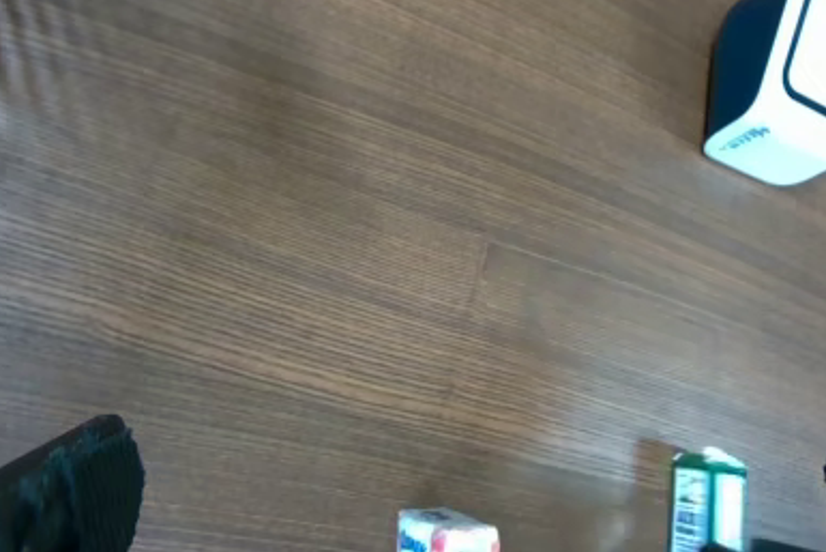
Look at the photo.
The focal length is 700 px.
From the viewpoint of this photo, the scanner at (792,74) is 16.5in away.
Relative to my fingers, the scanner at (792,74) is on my right.
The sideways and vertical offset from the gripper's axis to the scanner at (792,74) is 7.2in right and 1.6in down.
